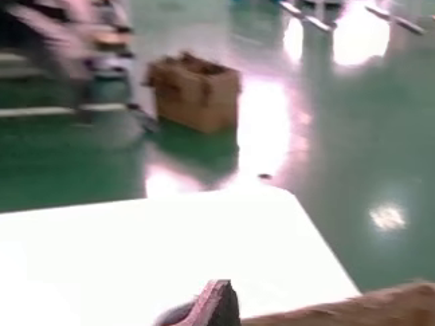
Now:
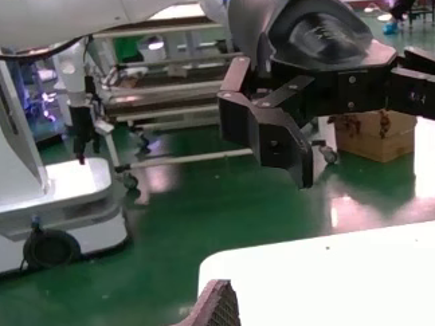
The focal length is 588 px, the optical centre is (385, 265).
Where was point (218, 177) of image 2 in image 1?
[12, 138]
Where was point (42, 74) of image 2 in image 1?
out of view
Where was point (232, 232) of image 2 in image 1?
[23, 199]
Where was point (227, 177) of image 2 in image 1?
[24, 138]
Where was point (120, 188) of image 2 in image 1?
out of view
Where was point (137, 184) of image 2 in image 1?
out of view
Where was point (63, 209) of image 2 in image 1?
out of view
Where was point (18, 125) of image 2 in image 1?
out of view
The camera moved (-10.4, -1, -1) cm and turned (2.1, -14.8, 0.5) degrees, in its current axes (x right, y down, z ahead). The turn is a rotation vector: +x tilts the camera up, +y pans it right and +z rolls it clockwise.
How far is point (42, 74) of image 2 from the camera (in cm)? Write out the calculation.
In image 1: out of view, so can't triangulate
Estimated depth ≈ 382.6 cm
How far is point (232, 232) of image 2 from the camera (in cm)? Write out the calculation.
In image 1: (23, 199)
Lens distortion: small
Corrected for the turn = (23, 199) rotated by (-2.1, 14.8, -0.5) degrees = (208, 229)
Shift in x = 208 - 232 = -24 px
Pixels from centre = 208 - 385 = -177 px
Depth = (focal length * move right - pixels from centre * move ahead) / shift = (588 * (-10.4) - (-177) * (-1)) / (-24) = (-6115.2 - 177) / (-24) = -6292.2 / (-24) = 262.2 cm
